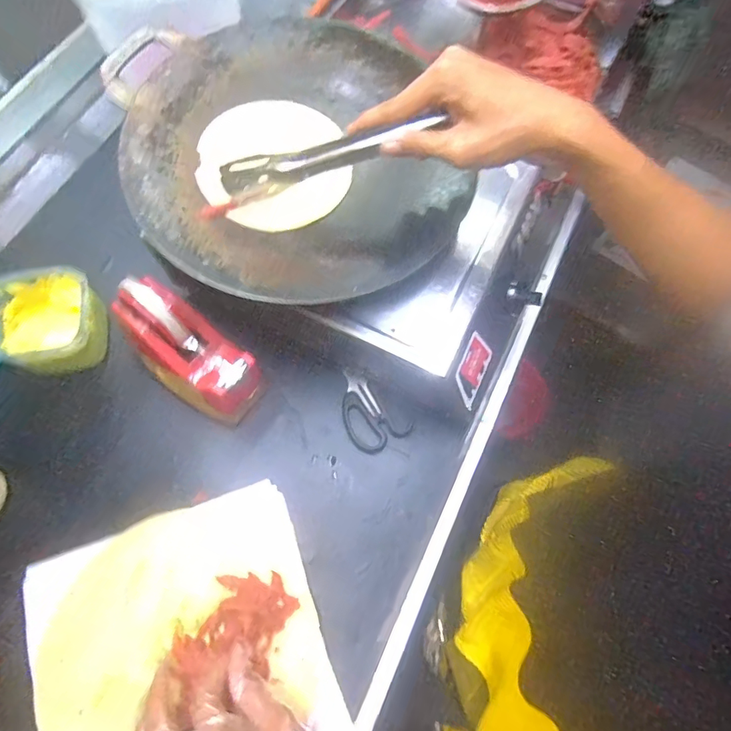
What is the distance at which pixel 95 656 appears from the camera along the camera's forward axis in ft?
1.392

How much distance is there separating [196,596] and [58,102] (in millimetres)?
683

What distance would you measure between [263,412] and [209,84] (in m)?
0.354

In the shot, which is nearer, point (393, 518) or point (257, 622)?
point (257, 622)

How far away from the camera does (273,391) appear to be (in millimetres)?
548

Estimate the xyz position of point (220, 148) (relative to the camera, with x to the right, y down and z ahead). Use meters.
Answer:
(-0.144, -0.214, 0.468)

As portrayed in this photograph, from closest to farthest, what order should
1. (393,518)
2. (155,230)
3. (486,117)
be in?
(486,117)
(155,230)
(393,518)

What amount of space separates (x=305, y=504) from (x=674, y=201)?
0.440 m

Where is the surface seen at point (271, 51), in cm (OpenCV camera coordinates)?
(-10.6, -35.6, 53.7)

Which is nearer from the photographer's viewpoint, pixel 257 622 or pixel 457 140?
pixel 457 140

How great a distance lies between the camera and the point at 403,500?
0.516 metres

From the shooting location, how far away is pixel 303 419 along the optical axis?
21.25 inches

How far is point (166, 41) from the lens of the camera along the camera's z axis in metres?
0.497

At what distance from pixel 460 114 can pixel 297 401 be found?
33.3cm

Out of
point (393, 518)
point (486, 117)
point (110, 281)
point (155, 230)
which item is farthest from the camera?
point (110, 281)

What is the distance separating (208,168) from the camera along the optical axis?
463mm

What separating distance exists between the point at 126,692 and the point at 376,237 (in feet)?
1.529

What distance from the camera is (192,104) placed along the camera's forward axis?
48.7 centimetres

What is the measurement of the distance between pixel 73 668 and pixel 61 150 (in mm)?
657

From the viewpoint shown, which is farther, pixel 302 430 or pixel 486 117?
pixel 302 430

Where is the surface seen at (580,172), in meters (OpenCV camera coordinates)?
(0.176, -0.158, 0.387)

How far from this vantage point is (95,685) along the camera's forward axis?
1.358ft

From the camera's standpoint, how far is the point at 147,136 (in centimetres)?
46.4
